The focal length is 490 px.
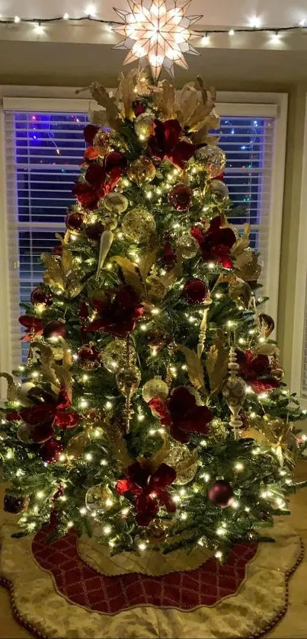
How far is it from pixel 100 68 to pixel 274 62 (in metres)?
0.92

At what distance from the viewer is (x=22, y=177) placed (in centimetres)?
279

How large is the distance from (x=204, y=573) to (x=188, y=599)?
0.49 feet

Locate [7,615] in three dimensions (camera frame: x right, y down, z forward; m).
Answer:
(-0.50, 1.02, 1.69)

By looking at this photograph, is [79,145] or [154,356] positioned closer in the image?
[154,356]

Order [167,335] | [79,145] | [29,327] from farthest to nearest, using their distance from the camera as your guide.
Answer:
[79,145] > [29,327] > [167,335]

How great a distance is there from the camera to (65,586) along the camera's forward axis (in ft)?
5.79

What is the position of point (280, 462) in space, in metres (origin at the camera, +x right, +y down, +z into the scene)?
(0.46, 0.52, 1.78)

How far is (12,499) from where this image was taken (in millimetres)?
1775

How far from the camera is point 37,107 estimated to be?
8.75 feet

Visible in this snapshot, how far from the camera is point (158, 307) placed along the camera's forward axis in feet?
5.42

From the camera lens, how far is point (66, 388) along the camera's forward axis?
1.67 metres

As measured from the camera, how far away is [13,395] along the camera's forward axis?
1.84 m

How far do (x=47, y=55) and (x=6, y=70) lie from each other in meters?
0.26

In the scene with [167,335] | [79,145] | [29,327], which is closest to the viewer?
[167,335]

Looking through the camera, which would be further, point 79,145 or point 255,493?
point 79,145

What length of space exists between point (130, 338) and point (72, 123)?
1608mm

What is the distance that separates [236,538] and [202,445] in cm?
36

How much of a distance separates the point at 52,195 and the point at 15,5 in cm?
93

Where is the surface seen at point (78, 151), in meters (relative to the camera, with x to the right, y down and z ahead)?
(-0.43, -0.96, 2.80)

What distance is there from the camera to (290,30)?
95.3 inches

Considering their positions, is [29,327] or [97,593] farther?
[29,327]

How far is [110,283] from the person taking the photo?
1.81 m
